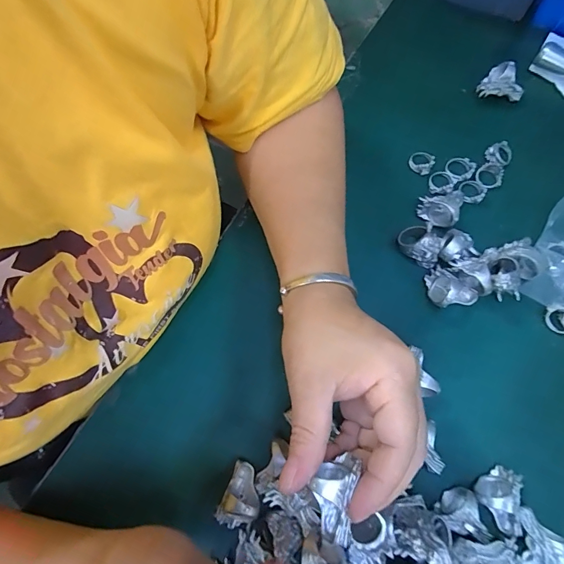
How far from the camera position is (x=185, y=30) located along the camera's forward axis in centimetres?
16.0

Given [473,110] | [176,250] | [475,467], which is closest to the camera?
[176,250]

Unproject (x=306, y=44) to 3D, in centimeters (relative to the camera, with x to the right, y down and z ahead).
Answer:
(1.5, -14.2, 22.3)

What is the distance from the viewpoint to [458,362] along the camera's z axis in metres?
0.30

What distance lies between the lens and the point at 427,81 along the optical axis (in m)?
0.38

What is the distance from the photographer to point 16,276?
180 mm

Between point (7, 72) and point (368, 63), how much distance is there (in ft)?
1.15

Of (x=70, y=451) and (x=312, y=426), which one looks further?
(x=70, y=451)

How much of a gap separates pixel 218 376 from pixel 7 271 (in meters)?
0.16

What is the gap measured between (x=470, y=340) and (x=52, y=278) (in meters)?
0.29

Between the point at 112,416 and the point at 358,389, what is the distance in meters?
0.20

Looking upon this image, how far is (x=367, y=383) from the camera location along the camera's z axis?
184mm

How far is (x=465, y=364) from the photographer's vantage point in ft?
0.97

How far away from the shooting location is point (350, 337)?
19.5cm

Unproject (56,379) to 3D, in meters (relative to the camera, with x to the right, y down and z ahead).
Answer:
(-0.129, 0.056, 0.215)

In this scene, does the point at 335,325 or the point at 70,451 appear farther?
the point at 70,451

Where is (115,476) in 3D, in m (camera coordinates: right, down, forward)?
(-0.121, 0.141, 0.272)

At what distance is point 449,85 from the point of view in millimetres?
372

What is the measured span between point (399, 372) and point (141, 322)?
16.4cm

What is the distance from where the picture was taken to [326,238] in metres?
0.24

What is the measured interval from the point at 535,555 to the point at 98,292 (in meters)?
0.32

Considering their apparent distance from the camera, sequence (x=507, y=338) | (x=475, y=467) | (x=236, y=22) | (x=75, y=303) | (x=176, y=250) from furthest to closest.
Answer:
1. (x=507, y=338)
2. (x=475, y=467)
3. (x=176, y=250)
4. (x=75, y=303)
5. (x=236, y=22)

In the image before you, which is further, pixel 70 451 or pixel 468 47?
pixel 468 47
